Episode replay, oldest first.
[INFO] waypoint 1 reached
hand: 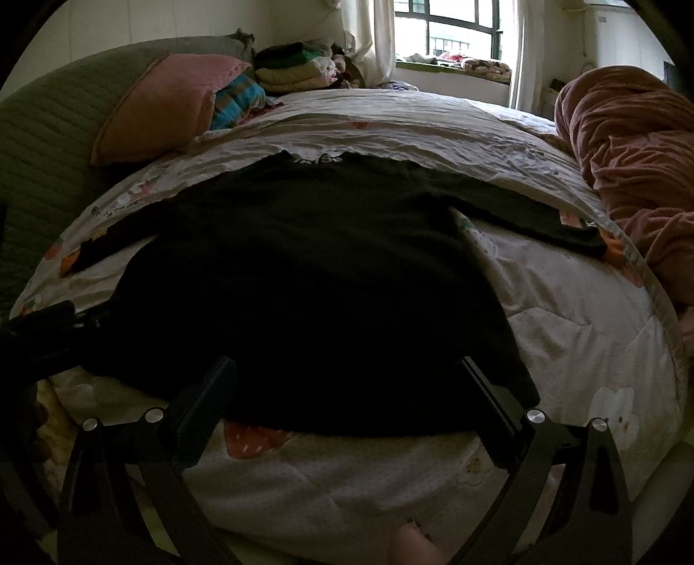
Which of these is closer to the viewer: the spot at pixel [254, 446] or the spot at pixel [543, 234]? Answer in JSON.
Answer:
{"result": "spot at pixel [254, 446]"}
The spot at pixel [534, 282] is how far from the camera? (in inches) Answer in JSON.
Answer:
{"result_in": 8.8}
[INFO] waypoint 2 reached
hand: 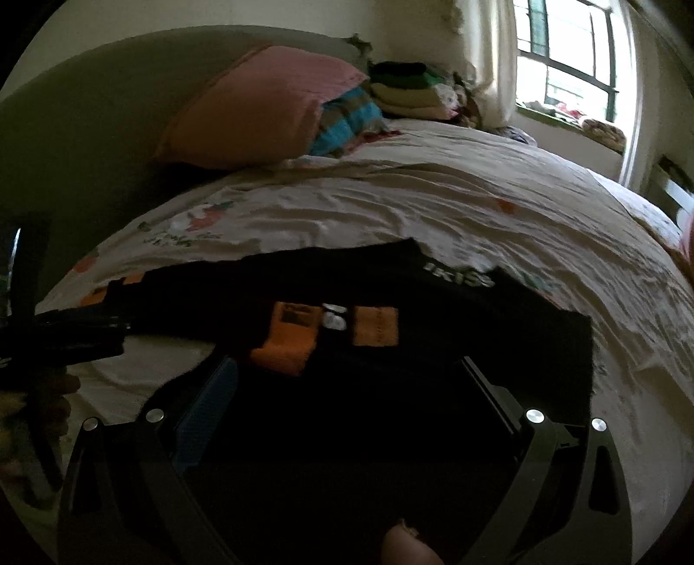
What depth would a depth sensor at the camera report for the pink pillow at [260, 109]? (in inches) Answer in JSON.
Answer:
{"result_in": 20.0}
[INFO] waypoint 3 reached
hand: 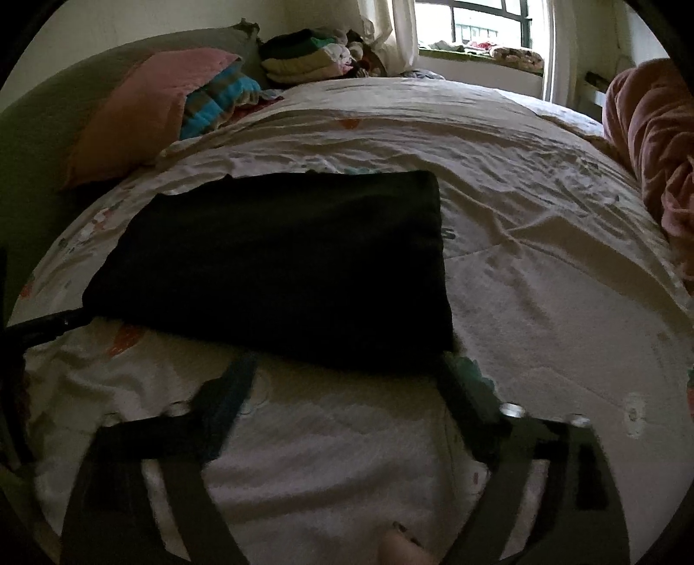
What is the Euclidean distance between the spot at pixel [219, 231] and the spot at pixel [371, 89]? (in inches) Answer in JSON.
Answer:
{"result_in": 38.3}
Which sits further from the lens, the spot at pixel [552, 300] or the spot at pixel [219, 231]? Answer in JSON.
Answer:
{"result": "spot at pixel [219, 231]"}
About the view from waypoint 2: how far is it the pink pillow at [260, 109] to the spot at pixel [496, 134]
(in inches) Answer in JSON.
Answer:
{"result_in": 76.4}
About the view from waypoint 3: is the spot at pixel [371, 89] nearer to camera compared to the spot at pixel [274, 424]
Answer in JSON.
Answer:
{"result": false}
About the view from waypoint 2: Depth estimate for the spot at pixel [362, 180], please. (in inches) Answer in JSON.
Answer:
{"result_in": 20.5}
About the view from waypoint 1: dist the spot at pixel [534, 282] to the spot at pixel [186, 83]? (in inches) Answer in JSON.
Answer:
{"result_in": 39.5}
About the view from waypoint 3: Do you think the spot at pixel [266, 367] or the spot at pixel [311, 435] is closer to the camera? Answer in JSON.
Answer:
{"result": "spot at pixel [311, 435]"}
